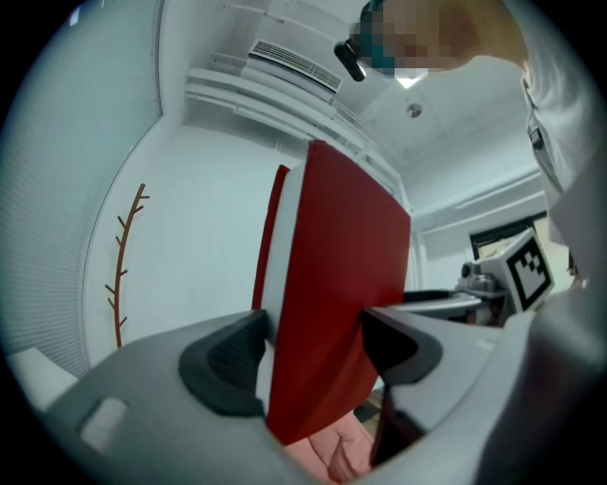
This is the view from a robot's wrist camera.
I wonder if the surface at (193, 221) is further away from the camera than the surface at (253, 329). Reply YES or NO. Answer: YES
Give me the depth of the surface at (176, 197). I need it in mm. Leave out the unit. Answer: 828
Please report the distance between the lens and the surface at (225, 119). I need it in mm. Leave out the unit. Answer: 1150
Say how far the surface at (220, 183) is from the surface at (259, 118). I need it in mm. Leave out the unit. Answer: 768
What distance separates the surface at (220, 183) from the camera? I need it in mm. Leave out the unit. Answer: 1026
Depth of the surface at (226, 130) from the viewer? I need it in mm. Leave out the unit. Answer: 1137
Work out how far the surface at (259, 118) is from the camera's viewpoint. I need it in mm. Leave out the unit. Answer: 1108
Now find how far the surface at (193, 221) is from the surface at (176, 197). I need it in mm. Leave out the unit. Answer: 245
